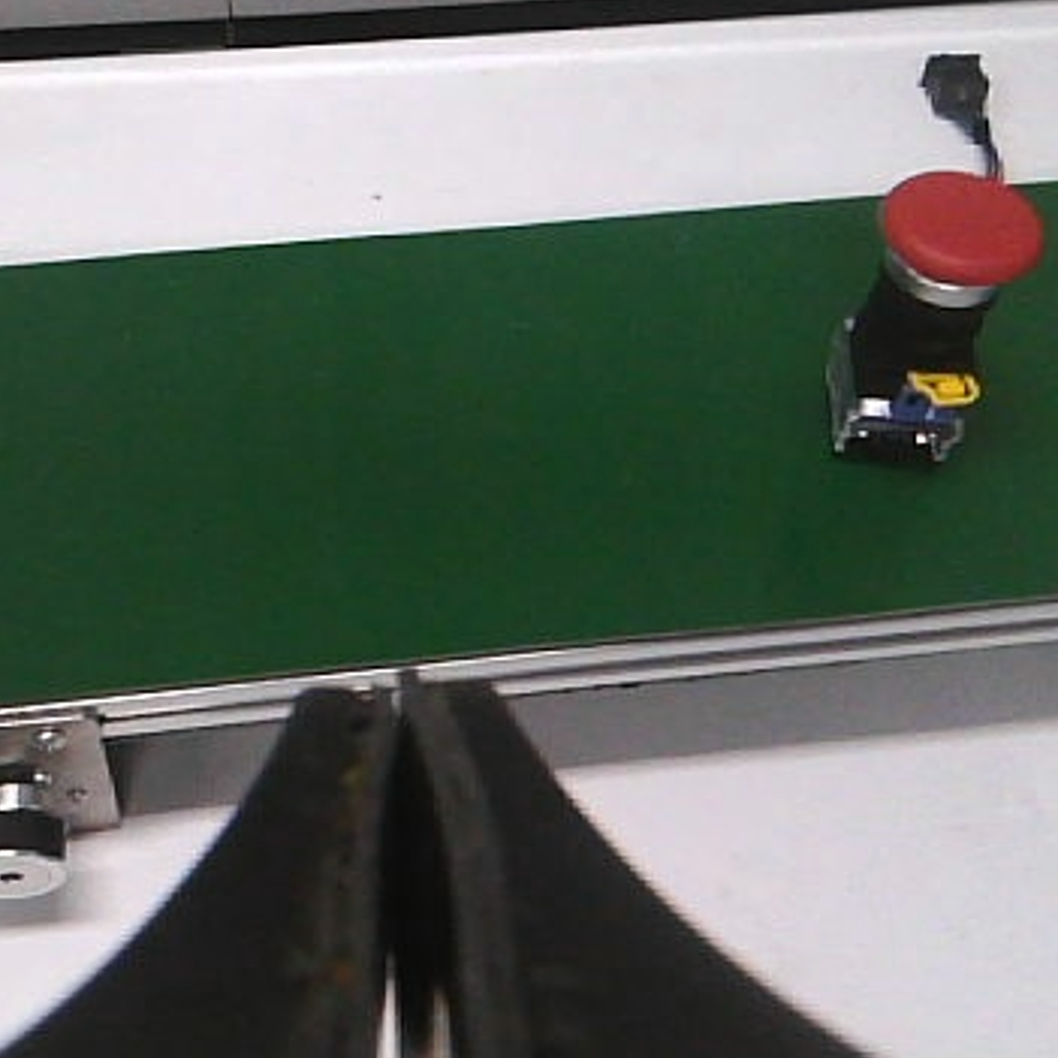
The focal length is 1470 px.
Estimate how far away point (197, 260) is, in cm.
44.8
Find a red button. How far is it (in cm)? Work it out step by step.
Pixel: (966, 230)
Edges: (884, 230), (1041, 230)
Apparent size = 1041 - 884 = 157 px
Real size ~ 3.6 cm
Distance = focal length * real size / apparent size = 1470 * 3.6 / 157 = 33.7 cm
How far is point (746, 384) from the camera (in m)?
0.421
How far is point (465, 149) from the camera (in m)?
0.578
